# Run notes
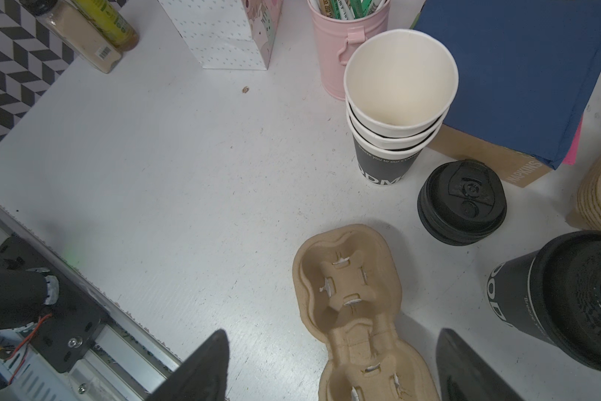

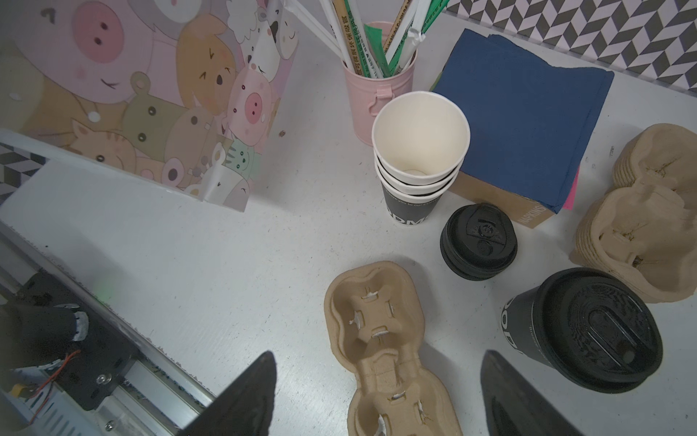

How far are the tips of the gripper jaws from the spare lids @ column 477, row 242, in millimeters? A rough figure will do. The gap is 235 mm.
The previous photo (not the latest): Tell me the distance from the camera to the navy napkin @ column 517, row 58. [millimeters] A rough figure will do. Approximately 286 mm.
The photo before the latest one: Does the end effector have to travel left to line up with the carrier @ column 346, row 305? No.
